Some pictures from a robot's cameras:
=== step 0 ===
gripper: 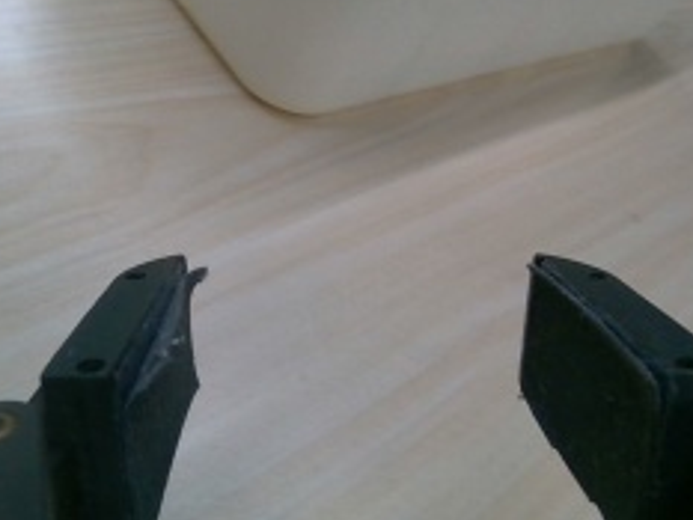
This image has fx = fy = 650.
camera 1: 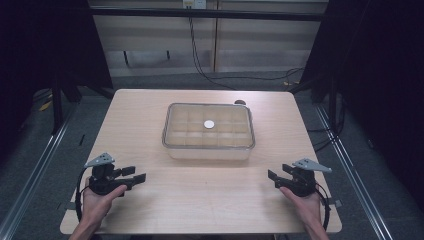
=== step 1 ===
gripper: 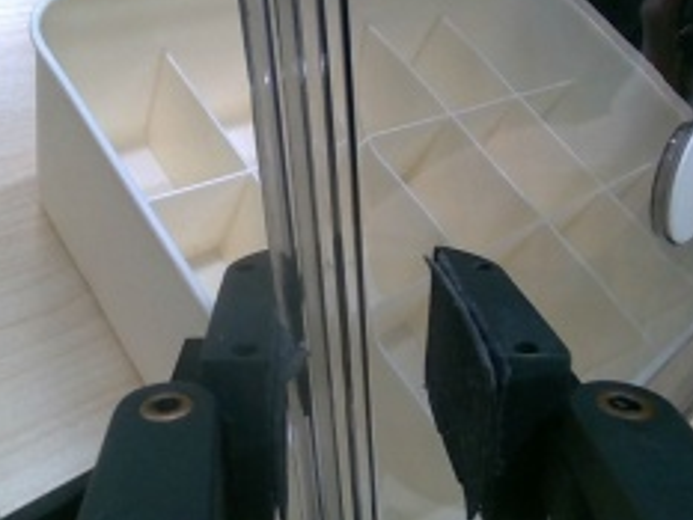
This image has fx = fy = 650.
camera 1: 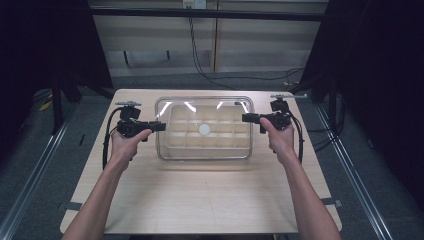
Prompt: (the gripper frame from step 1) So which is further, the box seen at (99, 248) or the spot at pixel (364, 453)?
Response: box seen at (99, 248)

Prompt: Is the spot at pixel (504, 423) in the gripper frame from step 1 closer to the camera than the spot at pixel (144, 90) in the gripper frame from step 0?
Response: Yes.

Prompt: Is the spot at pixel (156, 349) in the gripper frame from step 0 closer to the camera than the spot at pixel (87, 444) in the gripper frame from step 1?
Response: Yes.

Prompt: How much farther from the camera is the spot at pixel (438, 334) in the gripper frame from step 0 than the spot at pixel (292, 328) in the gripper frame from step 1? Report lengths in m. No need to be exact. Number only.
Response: 0.11

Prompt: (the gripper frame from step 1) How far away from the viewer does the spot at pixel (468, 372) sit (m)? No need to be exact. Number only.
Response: 0.08

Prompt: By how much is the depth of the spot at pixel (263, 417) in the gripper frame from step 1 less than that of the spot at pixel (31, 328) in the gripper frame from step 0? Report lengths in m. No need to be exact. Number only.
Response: 0.08

